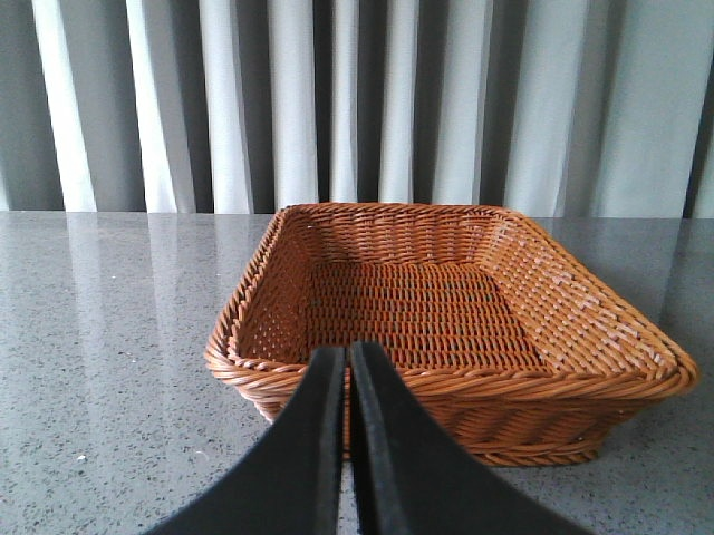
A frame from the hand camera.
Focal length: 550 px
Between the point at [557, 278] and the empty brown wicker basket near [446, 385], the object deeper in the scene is the point at [557, 278].
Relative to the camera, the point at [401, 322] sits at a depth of forty-three centimetres.
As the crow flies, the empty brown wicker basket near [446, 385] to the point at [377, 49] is fifty-nine centimetres.
